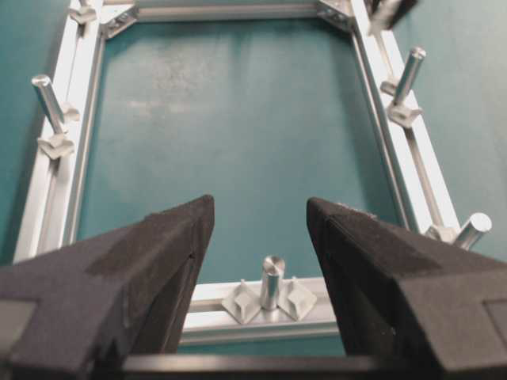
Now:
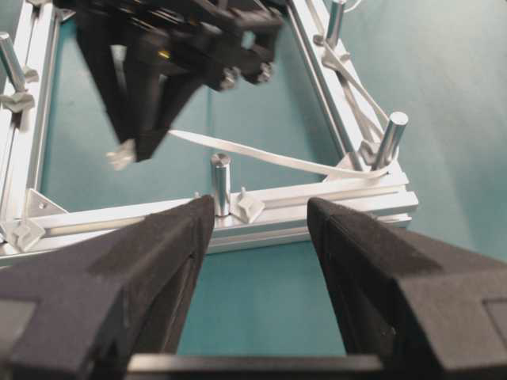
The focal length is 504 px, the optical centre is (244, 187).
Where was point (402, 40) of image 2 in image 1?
[478, 85]
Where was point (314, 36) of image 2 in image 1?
[383, 83]
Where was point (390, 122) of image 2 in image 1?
[469, 224]
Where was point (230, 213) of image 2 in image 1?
[278, 306]
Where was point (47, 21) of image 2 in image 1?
[92, 44]
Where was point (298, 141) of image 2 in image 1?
[355, 207]
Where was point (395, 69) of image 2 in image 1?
[469, 121]
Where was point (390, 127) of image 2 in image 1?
[468, 229]
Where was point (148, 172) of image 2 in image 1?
hidden
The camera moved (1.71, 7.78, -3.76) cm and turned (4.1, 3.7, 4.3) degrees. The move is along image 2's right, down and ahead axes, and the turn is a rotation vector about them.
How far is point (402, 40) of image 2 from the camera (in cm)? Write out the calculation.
Same point in image 1: (478, 85)
Lens distortion: small
Without the rotation = (478, 85) rotated by (-4.1, -3.7, -4.3) degrees = (430, 109)
Parallax in y = 109 - 40 = 69 px
Pixels from centre = 109 - 187 = -78 px
Depth = (focal length × move down - pixels from centre × move ahead) / parallax = (504 × 7.78 - (-78) × (-3.76)) / 69 = (3921.12 - 293.28) / 69 = 3627.84 / 69 = 52.6 cm
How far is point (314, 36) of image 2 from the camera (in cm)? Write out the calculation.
Same point in image 1: (383, 83)
Lens distortion: small
Without the rotation = (383, 83) rotated by (-4.1, -3.7, -4.3) degrees = (340, 113)
Parallax in y = 113 - 36 = 77 px
Pixels from centre = 113 - 187 = -74 px
Depth = (focal length × move down - pixels from centre × move ahead) / parallax = (504 × 7.78 - (-74) × (-3.76)) / 77 = (3921.12 - 278.24) / 77 = 3642.88 / 77 = 47.3 cm
